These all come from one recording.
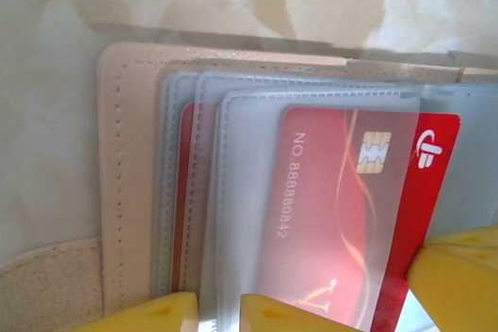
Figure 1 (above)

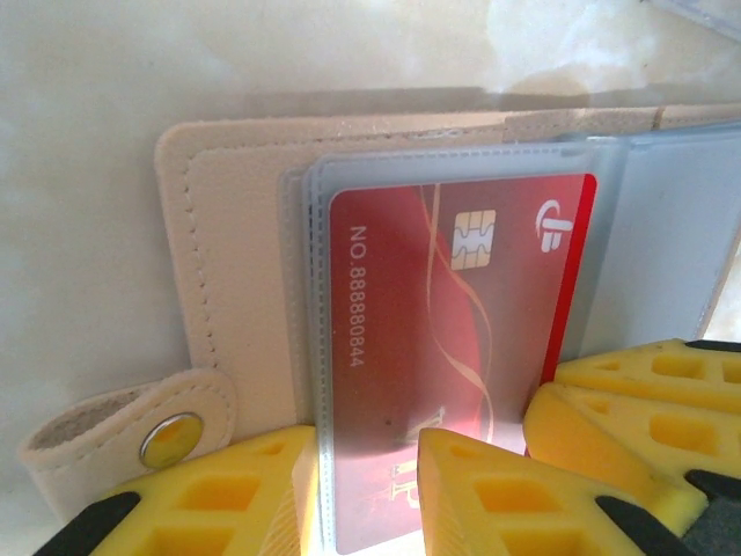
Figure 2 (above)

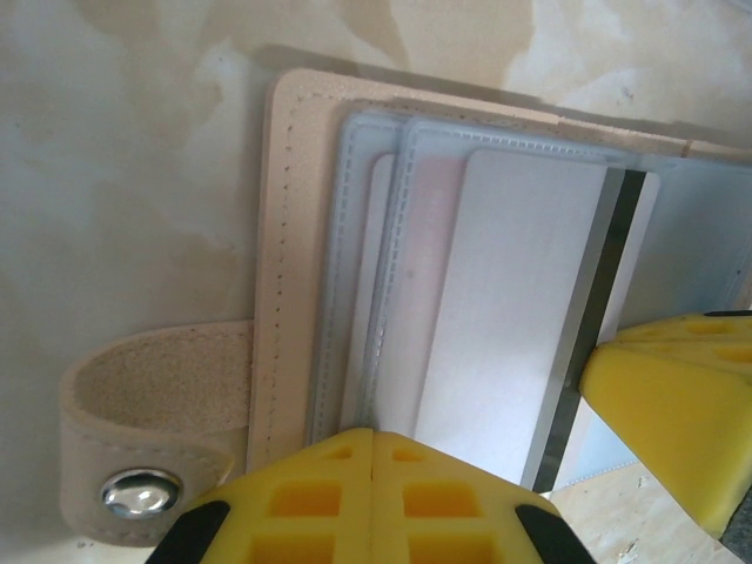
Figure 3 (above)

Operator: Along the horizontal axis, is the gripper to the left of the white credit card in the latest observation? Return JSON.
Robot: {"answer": true}
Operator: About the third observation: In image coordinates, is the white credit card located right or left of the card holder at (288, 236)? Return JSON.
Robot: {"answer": "right"}
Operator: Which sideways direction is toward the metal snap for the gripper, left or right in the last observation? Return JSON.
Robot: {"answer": "left"}
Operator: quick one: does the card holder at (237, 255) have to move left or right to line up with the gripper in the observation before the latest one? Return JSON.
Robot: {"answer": "right"}
